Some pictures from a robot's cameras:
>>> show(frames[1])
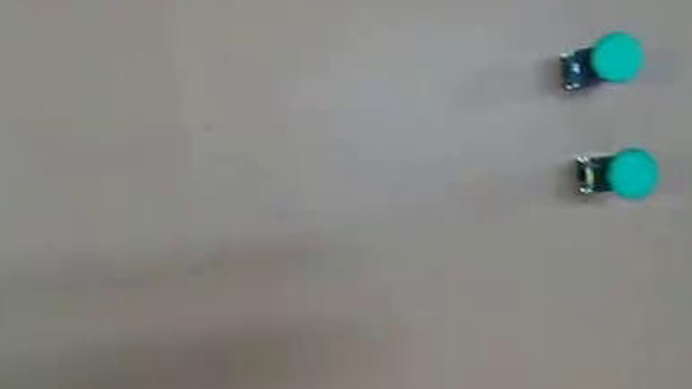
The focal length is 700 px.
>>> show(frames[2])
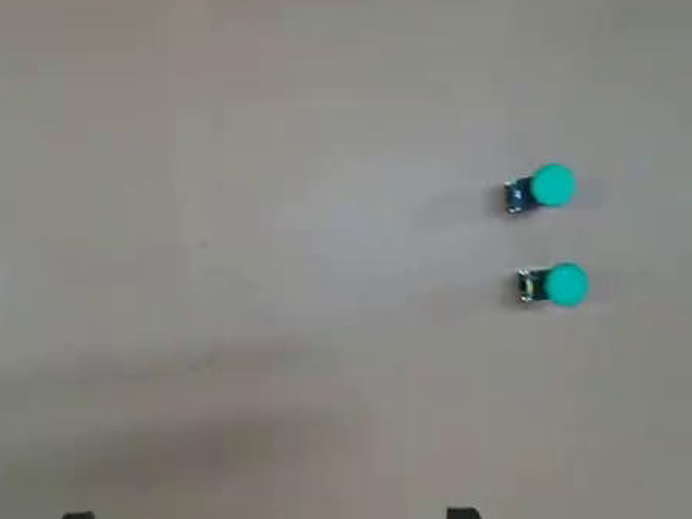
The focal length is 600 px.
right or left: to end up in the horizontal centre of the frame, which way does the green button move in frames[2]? left
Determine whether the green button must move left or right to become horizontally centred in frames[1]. left
